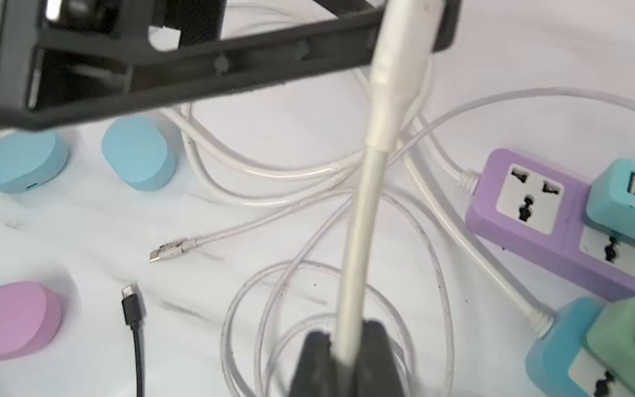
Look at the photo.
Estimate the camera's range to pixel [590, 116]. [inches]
About 13.8 in
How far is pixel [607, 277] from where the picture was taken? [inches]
About 11.3 in
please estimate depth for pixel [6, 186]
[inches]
About 14.5 in
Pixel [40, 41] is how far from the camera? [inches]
About 3.4 in
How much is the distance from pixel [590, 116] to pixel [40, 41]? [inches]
About 14.5 in
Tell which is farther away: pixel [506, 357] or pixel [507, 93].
Pixel [507, 93]
